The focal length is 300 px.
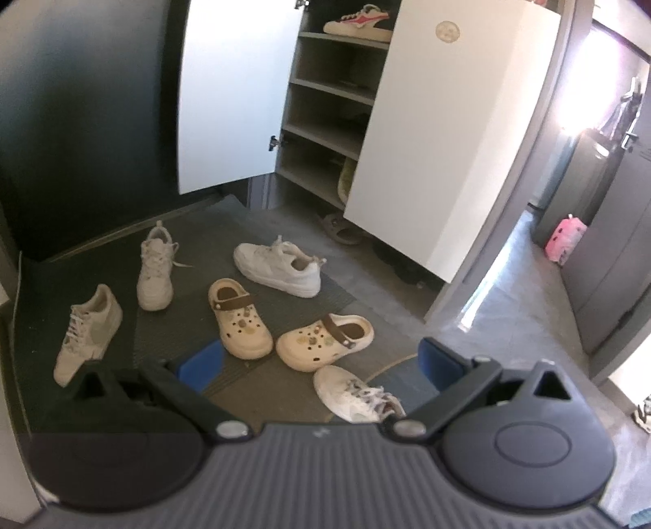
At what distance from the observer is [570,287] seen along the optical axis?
1300mm

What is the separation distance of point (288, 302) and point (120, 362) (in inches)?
19.60

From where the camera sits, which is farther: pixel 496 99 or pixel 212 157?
pixel 212 157

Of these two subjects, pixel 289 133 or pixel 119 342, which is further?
pixel 289 133

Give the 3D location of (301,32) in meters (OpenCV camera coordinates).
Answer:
(-0.070, -0.791, 0.775)

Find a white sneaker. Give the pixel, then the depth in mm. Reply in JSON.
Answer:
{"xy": [279, 267], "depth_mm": 853}

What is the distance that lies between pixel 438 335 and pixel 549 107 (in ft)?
2.750

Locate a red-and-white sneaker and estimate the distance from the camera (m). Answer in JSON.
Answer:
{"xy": [358, 22], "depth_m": 0.645}

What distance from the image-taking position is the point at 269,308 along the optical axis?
83.6cm

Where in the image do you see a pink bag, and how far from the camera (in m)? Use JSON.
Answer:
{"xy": [565, 240], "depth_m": 1.436}

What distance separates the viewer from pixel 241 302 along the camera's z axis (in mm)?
713

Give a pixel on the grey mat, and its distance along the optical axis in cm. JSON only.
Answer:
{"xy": [162, 337], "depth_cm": 68.0}

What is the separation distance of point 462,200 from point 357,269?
46.3 centimetres

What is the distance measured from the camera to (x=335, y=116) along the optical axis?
3.751 ft

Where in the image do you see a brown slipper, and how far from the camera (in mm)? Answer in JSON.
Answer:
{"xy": [339, 229], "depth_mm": 1156}

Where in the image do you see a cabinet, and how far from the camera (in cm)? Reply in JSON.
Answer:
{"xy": [334, 114], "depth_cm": 113.2}

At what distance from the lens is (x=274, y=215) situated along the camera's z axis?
3.928 feet

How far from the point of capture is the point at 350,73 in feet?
3.411

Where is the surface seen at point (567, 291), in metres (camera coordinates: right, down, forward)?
(1.399, 0.117, 1.309)

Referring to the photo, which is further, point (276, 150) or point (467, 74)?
point (276, 150)

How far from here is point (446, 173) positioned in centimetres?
68.0

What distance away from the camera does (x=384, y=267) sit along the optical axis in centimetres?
109.2

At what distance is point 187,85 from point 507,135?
2.739 feet
